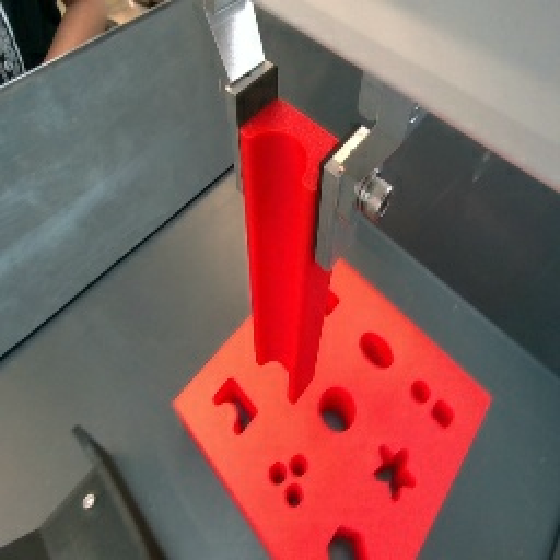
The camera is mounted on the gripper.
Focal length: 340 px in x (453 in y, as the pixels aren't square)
The photo places the surface at (x=29, y=421) at a depth of 379 mm.
Between the surface at (x=169, y=29) and the surface at (x=235, y=539), the object deeper in the scene is the surface at (x=169, y=29).
A string stretched from the surface at (x=252, y=86) to the surface at (x=250, y=449) would measure 258 mm.
The distance separating the surface at (x=29, y=421) and the surface at (x=521, y=276) is roughly 563 mm.
Seen from the camera, the surface at (x=521, y=276) lies at a depth of 376 mm.
The surface at (x=250, y=449) is at a depth of 317 mm.
